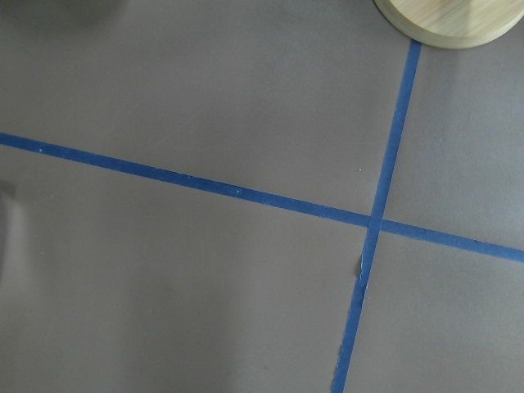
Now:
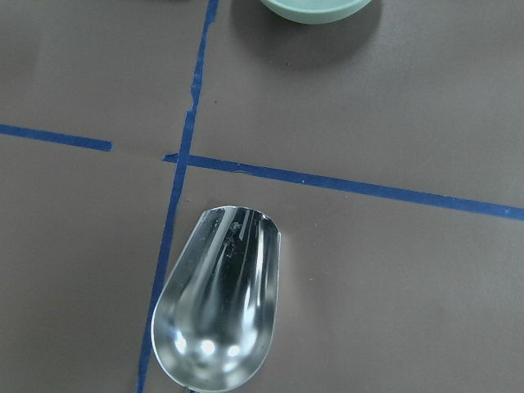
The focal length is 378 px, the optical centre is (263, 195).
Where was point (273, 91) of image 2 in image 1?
[16, 52]
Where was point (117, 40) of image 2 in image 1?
out of view
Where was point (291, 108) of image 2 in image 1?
[34, 72]
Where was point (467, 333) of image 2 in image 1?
[192, 311]
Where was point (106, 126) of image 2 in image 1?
out of view
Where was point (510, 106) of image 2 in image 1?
[250, 87]
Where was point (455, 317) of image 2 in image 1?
[182, 294]
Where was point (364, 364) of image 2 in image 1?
[91, 340]
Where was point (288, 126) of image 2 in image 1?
[30, 91]
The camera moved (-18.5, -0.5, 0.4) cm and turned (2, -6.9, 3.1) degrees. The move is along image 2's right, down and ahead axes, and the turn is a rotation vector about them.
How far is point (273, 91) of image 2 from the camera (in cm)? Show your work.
In image 1: (16, 52)
Lens distortion: small
Corrected for the turn = (16, 52) rotated by (-2, 6.9, -3.1) degrees = (73, 87)
Parallax in x = 73 - 273 = -200 px
Pixels from centre = 73 - 263 = -190 px
Depth = (focal length * move right - pixels from centre * move ahead) / parallax = (378 * (-18.5) - (-190) * 0.4) / (-200) = (-6993 - (-76)) / (-200) = -6917 / (-200) = 34.6 cm
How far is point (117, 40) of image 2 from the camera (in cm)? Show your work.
In image 1: out of view, so can't triangulate
Depth ~ 36.8 cm
